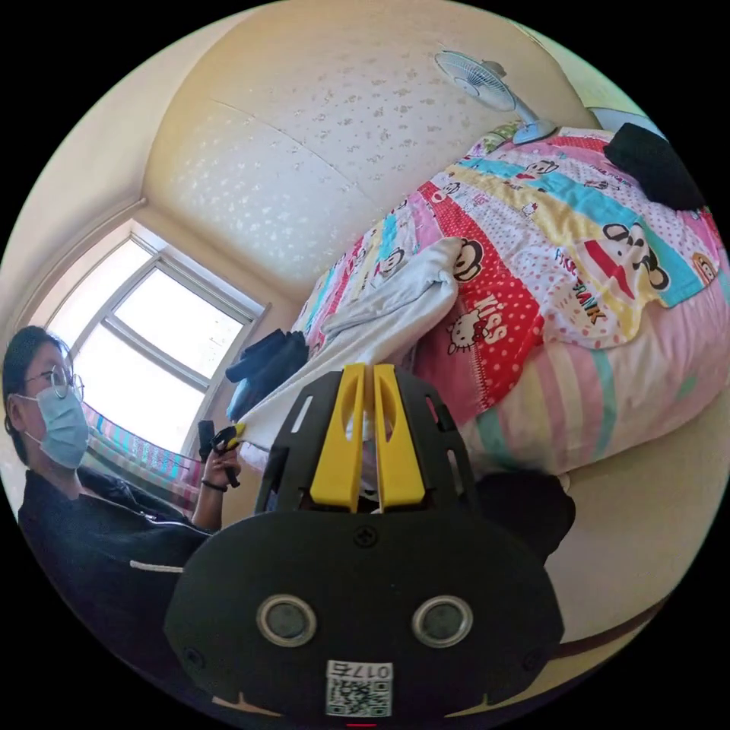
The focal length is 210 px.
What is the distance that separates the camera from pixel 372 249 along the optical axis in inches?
44.36

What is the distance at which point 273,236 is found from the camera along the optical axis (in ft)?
5.124

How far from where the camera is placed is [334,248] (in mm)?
1630

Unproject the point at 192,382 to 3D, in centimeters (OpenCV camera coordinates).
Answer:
(-139.4, 6.6, 140.8)

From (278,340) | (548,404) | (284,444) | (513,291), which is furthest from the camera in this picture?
(278,340)

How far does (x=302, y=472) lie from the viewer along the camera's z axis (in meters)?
0.065

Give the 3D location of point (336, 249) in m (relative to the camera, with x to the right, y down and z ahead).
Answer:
(-0.241, -1.058, 1.632)

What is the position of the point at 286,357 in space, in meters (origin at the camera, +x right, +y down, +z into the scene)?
(-0.342, -0.070, 0.896)

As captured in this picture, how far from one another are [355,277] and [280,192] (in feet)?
3.712

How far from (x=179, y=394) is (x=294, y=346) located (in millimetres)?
1257

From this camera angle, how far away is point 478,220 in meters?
0.470

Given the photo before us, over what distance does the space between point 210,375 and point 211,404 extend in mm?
317

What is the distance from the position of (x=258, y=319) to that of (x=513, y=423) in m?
2.062

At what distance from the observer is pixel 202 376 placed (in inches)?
57.21

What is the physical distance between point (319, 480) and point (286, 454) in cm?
1.7

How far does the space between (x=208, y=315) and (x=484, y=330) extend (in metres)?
2.226

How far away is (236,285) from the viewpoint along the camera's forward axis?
1.725m

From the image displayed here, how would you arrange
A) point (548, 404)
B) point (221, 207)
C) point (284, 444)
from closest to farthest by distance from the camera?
point (284, 444)
point (548, 404)
point (221, 207)

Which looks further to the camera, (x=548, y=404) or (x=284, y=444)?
(x=548, y=404)

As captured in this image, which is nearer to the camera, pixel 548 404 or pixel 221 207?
pixel 548 404

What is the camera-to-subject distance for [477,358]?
0.274 m

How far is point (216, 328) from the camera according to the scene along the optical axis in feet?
5.603
